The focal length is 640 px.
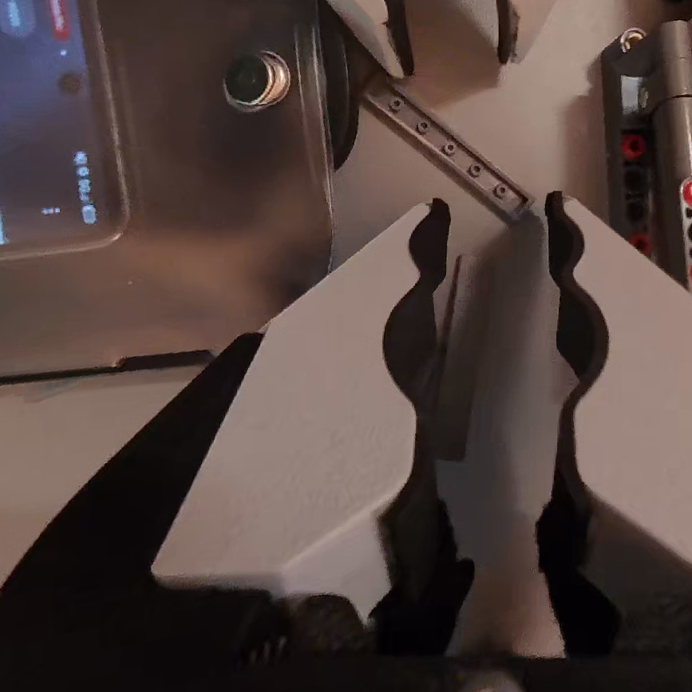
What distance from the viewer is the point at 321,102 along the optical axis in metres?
0.13

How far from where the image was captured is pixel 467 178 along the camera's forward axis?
149 millimetres

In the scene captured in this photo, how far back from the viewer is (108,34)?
0.436ft

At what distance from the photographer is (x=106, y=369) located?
14.7cm

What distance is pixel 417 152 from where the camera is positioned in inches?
5.95

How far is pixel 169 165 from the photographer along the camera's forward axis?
136 mm

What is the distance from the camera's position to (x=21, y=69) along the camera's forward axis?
5.32 inches

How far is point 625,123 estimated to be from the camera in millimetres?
137
